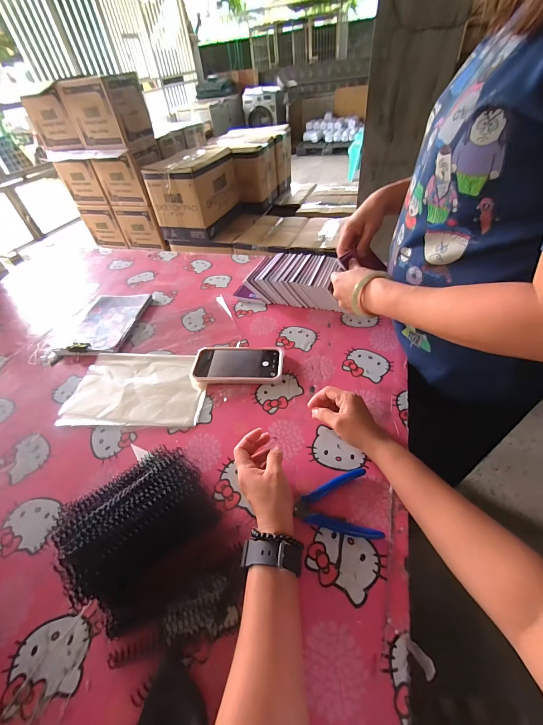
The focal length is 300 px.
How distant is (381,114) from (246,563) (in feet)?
4.87

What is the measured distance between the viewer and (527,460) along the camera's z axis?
1.20 meters

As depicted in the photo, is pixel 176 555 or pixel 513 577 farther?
pixel 176 555

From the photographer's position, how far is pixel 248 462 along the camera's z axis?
38.4cm

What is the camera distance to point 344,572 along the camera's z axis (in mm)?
348

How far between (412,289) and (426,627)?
985 millimetres

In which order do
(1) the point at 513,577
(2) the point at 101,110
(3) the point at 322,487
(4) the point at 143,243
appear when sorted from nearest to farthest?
(1) the point at 513,577
(3) the point at 322,487
(2) the point at 101,110
(4) the point at 143,243

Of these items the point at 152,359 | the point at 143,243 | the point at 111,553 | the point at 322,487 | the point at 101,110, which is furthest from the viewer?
the point at 143,243

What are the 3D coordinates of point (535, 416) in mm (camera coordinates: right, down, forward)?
(1209, 246, 1372)

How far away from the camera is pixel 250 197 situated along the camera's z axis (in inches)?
77.22

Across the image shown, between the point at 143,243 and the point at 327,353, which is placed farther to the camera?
the point at 143,243

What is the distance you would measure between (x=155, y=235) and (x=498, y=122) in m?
2.07

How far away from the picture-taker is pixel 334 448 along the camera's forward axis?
45.3 centimetres

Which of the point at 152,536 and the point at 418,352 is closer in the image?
the point at 152,536

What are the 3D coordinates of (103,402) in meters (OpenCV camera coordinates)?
(-0.314, 0.074, 0.558)

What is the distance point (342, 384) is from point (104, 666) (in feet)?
1.52

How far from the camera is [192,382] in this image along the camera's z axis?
1.851 ft

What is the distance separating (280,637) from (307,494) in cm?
15.8

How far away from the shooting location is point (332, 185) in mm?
2447

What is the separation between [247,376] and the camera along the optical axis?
563 millimetres

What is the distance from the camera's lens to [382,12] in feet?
3.15

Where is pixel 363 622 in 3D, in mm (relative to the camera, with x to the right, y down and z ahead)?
(98, 275, 317)

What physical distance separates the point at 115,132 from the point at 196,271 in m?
1.32
